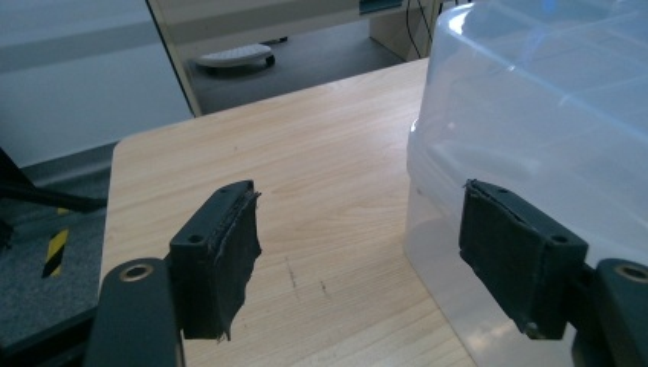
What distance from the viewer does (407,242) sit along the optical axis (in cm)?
26.5

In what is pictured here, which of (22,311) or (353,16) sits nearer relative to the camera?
(22,311)

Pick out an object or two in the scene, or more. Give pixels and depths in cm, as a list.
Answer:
- box wall (535, 115): 13.0 cm

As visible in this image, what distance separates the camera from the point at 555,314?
0.072m

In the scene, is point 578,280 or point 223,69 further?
point 223,69

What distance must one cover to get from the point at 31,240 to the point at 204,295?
138.9cm

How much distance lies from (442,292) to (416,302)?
0.072 feet

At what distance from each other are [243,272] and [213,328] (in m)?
0.016

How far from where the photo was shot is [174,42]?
1.225 m

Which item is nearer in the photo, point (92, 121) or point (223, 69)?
point (92, 121)

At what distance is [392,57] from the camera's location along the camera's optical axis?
188.5 centimetres

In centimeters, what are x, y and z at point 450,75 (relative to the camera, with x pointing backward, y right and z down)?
(-16.0, 6.0, -5.2)

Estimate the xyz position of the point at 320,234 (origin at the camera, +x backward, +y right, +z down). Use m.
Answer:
(-0.294, -0.004, 0.045)

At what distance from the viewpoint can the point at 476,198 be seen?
9.3 centimetres

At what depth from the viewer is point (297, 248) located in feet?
0.939

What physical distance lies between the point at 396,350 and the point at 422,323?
1.09 inches

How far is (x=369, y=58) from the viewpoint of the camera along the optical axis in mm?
1895

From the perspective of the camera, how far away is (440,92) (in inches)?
6.64
